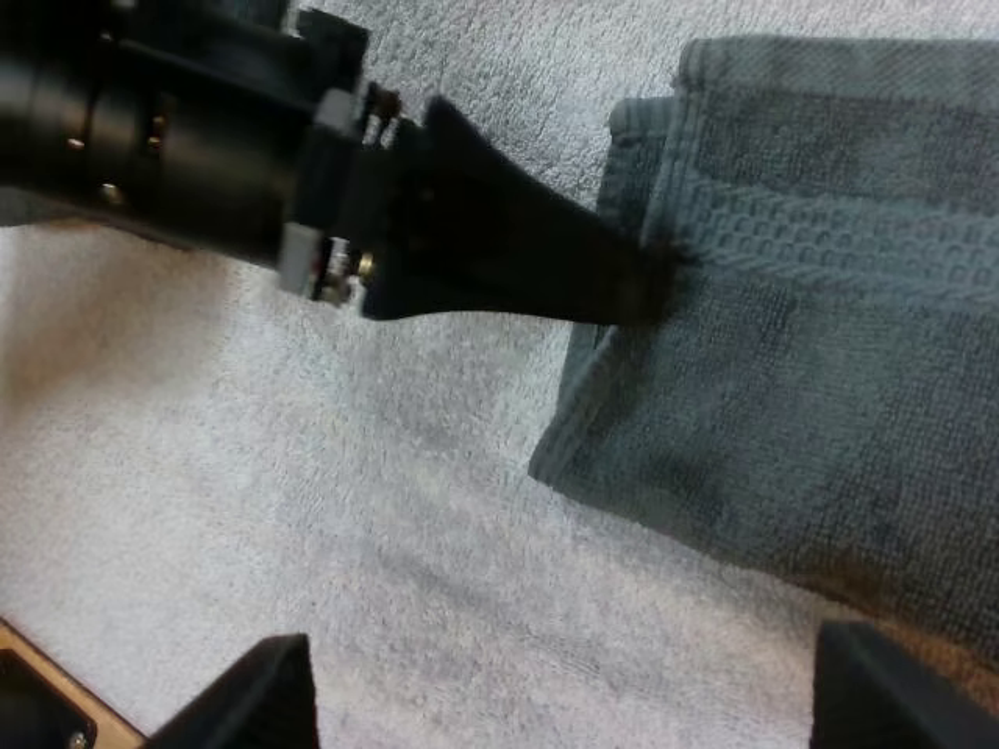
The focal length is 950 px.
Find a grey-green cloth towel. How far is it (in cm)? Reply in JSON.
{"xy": [803, 425], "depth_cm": 27.1}
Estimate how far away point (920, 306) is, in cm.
25.9
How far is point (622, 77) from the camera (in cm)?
31.3
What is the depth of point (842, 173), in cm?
27.4
